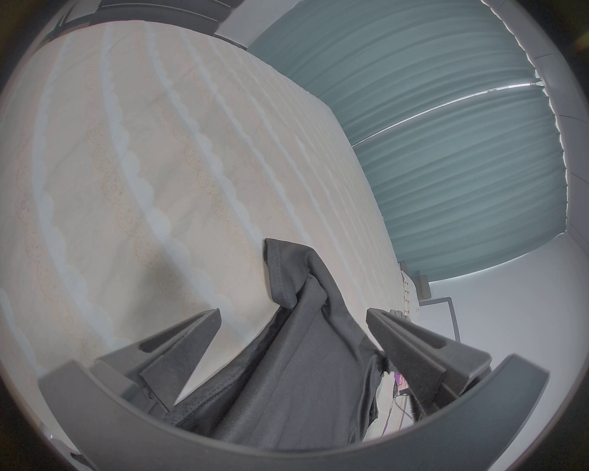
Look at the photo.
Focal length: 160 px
How far away from the viewer does pixel [313, 134] sit? Answer in a sentence.

From the viewpoint of this photo, pixel [313, 134] is 0.420 m away.

distance from camera to pixel [385, 180]? Tell me briefly.

The photo places pixel [385, 180] at a depth of 1.264 m.

Guess how far pixel [322, 297] is from the lens. Tell me briefly.

The distance between the lens and pixel [322, 297] is 0.198 m.

Is pixel [405, 160] nearer than 2 m to the camera or not?

Yes.

quick q: pixel [398, 267] under 0.7 m from the cam?

No.

which is nearer, pixel [229, 109] or pixel [409, 302]
Answer in a sentence.

Out of pixel [229, 109] and pixel [409, 302], closest to the camera is pixel [229, 109].

